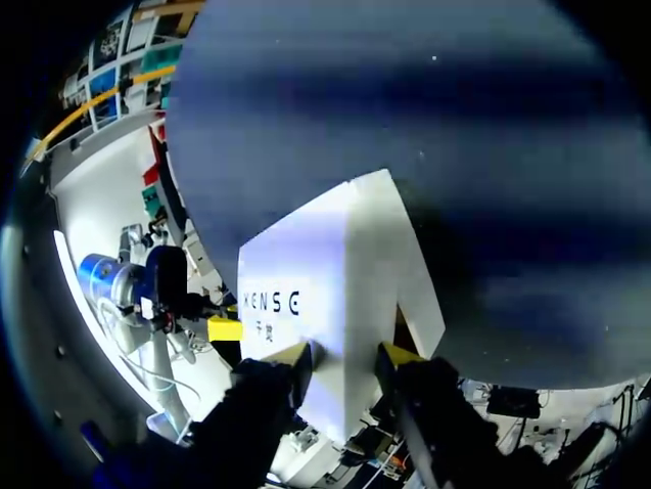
Check which of the surface at (403, 142) and the surface at (281, 108) is farther from the camera.
A. the surface at (281, 108) B. the surface at (403, 142)
=> A.
From the camera, how far is the surface at (437, 213)?
A. 12.2 cm B. 7.8 cm
=> A.
What distance is there between the surface at (489, 276) and the surface at (217, 115)?
A. 18.9 cm B. 36.5 cm
=> B.
Between the surface at (489, 276) and the surface at (252, 159), which is nearer the lens?
A. the surface at (252, 159) B. the surface at (489, 276)
=> B.
How far away does the surface at (281, 382) sit from the point where this was shot?
A. 6.4 cm B. 13.4 cm C. 3.1 cm
=> A.
what depth is the surface at (217, 115) at
A. 24.2 cm B. 8.0 cm C. 42.1 cm D. 13.9 cm
=> A.
